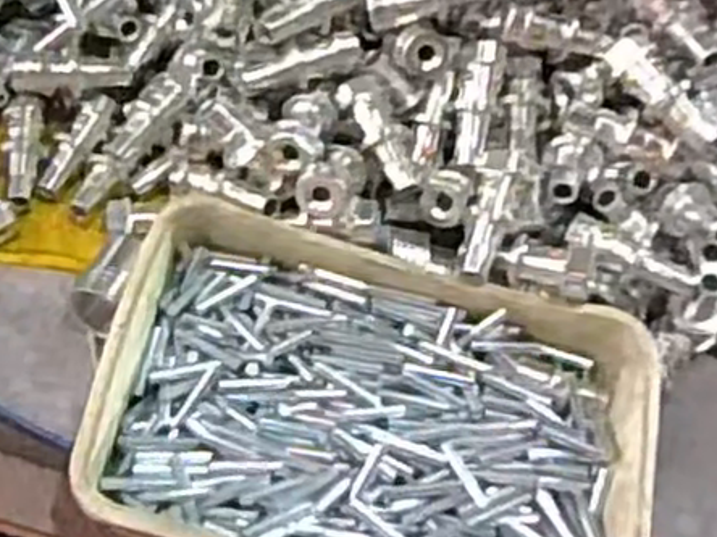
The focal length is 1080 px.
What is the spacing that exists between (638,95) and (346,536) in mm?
209

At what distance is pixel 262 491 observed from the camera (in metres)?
0.39

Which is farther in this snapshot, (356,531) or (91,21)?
(91,21)

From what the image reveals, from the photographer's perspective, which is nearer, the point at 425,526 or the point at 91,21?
the point at 425,526

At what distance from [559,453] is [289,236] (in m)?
0.13

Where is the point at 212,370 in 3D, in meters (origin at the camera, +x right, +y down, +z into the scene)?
(-0.056, 0.039, 0.407)

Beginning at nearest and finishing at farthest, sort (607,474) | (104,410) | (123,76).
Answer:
(104,410)
(607,474)
(123,76)

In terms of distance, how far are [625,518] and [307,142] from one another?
0.594 feet

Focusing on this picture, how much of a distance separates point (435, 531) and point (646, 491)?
0.08 meters

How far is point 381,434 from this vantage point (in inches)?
16.14

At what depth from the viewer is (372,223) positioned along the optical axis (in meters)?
0.43

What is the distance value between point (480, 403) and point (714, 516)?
10.2 cm

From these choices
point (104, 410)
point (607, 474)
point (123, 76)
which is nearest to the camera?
point (104, 410)

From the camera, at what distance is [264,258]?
0.44 meters

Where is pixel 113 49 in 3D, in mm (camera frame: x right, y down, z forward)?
(-112, -101, 482)

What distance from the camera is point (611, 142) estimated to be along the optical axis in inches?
17.61

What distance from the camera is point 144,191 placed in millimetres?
461

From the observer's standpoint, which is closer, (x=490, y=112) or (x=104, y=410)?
(x=104, y=410)

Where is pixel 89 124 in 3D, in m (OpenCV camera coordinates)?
(-0.117, -0.063, 0.459)

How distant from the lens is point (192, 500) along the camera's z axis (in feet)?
1.26

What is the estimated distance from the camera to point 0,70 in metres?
0.45

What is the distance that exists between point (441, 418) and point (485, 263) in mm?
62

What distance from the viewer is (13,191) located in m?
0.44
